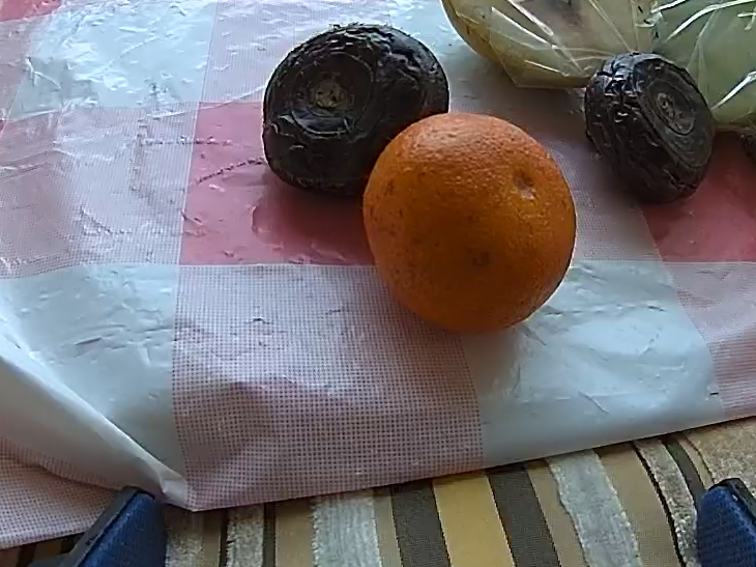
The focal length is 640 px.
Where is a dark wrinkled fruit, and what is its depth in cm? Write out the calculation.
Position in the image: (339, 97)
Opposite edges: (273, 171), (413, 38)
Apparent size = √((413 − 273)² + (171 − 38)²) = 193 px
Real size ≈ 4.2 cm
Depth = focal length × real size / apparent size = 640 × 4.2 / 193 = 13.9 cm
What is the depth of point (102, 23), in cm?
16.8
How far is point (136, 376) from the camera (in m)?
0.107
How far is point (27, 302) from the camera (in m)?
0.113
